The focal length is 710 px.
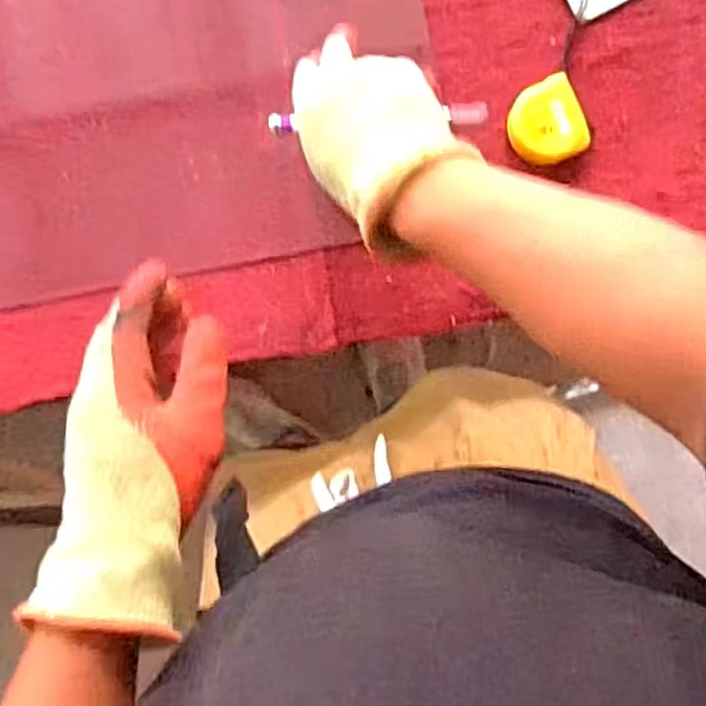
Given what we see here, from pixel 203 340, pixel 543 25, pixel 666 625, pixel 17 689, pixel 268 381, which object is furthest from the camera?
pixel 268 381

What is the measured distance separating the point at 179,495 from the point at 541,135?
0.41 metres

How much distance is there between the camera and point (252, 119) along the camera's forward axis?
24.46 inches

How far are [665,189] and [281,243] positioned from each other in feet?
1.17

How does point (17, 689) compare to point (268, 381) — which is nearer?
point (17, 689)

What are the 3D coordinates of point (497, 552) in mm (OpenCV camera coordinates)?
(70, 93, 348)

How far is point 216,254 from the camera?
64.6 centimetres

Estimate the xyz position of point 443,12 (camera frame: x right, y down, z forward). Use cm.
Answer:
(8.2, -31.2, 61.0)

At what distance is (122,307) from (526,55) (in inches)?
16.32

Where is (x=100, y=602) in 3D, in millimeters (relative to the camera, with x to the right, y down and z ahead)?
(-128, 126, 405)

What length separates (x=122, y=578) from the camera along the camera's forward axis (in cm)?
41.0

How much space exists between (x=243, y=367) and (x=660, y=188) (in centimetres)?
96.4

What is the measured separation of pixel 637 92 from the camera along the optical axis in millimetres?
613

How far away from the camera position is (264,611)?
38.5 centimetres

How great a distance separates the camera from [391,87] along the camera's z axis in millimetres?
471

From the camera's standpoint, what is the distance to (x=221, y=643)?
38.5 cm

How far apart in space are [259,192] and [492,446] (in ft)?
1.00

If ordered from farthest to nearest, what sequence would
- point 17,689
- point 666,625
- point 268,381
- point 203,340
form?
point 268,381, point 203,340, point 17,689, point 666,625

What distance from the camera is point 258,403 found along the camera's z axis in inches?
55.75

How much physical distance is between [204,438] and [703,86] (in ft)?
1.78

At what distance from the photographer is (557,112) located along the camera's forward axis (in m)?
0.59

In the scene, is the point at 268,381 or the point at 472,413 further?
the point at 268,381
